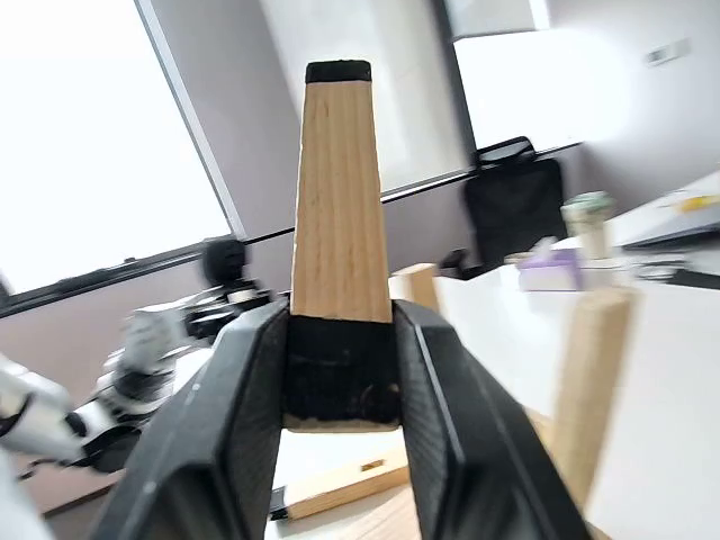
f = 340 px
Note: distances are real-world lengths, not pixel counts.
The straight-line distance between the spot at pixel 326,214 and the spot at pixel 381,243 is 2.0 cm.
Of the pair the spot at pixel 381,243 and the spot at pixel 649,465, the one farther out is the spot at pixel 649,465.
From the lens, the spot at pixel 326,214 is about 10.6 cm away.
